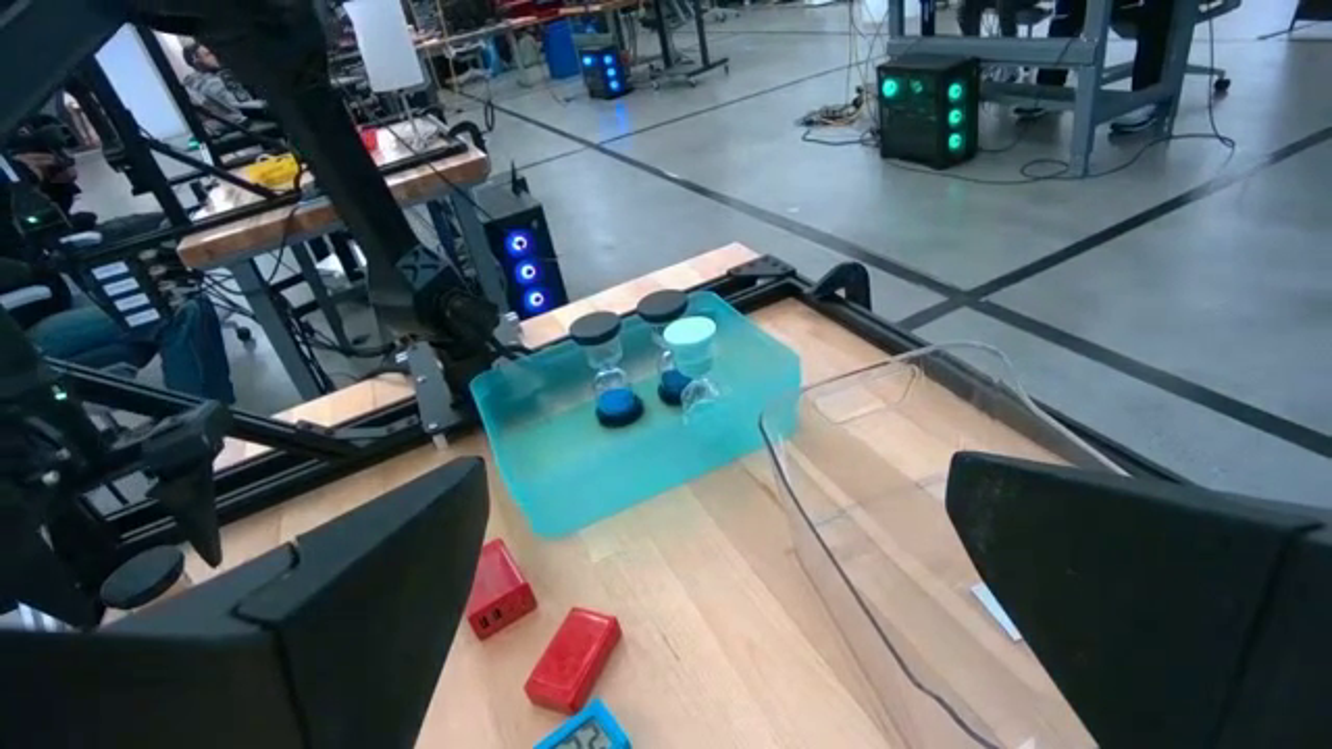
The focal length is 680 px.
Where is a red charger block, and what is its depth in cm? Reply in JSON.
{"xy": [571, 664], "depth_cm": 40.9}
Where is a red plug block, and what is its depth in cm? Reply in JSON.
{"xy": [502, 600], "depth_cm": 45.5}
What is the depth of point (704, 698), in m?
0.391
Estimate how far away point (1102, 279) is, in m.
2.232
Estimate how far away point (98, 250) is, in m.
1.650
